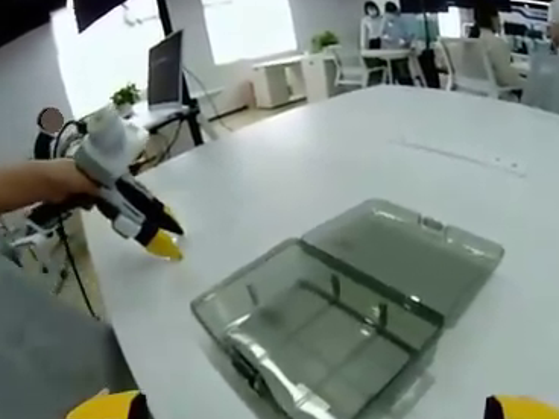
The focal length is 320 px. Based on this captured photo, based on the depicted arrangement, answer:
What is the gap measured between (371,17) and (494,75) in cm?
308.2

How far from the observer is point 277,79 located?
4.52m

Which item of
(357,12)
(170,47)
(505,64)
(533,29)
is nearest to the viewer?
(170,47)

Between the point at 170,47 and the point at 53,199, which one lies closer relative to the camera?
the point at 53,199

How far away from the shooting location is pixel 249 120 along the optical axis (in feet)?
14.07

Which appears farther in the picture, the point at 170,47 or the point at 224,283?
the point at 170,47

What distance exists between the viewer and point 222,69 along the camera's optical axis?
4.68 m

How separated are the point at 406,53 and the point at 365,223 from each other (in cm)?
385.8

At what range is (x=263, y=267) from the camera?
0.28 metres

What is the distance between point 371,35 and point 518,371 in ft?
15.94

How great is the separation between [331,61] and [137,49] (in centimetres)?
272.3

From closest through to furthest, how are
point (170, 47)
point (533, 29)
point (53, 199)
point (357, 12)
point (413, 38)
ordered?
point (53, 199)
point (170, 47)
point (413, 38)
point (533, 29)
point (357, 12)

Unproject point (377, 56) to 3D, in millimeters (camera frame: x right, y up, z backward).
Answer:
(1024, 1740, -3188)

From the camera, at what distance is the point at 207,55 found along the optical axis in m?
4.51

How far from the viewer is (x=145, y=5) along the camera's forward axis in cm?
371.2

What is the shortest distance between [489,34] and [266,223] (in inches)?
83.06

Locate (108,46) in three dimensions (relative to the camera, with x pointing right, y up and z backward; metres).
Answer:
(-2.454, 2.382, -3.679)

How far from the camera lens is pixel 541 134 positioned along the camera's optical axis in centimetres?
54.9

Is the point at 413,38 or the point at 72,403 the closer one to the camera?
the point at 72,403

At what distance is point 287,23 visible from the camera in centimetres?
489.9

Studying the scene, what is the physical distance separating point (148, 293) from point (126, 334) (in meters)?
0.06

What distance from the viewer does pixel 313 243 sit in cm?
30.6

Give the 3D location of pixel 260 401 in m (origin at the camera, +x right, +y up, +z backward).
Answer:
(-0.017, -0.138, -0.204)
